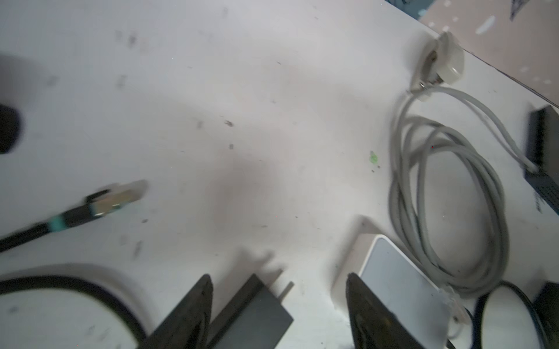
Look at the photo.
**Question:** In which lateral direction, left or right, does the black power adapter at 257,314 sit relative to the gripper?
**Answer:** left

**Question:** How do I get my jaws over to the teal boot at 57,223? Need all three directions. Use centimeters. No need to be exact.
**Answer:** 13 centimetres left / 1 centimetre up / 3 centimetres forward

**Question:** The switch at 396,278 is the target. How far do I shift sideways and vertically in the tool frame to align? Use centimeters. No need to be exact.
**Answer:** 10 centimetres right, then 6 centimetres down

